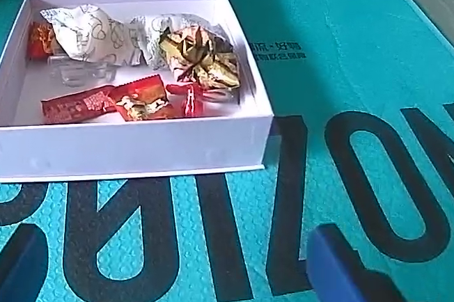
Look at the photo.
The estimated width of the gold wrapper at <198, 54> is 1.7 inches.
As far as I can tell, the teal mat at <152, 301> is 10.3 inches from the camera.
The actual distance between the open white box at <124, 155> and the teal mat at <152, 301> is close to 4.4 inches.
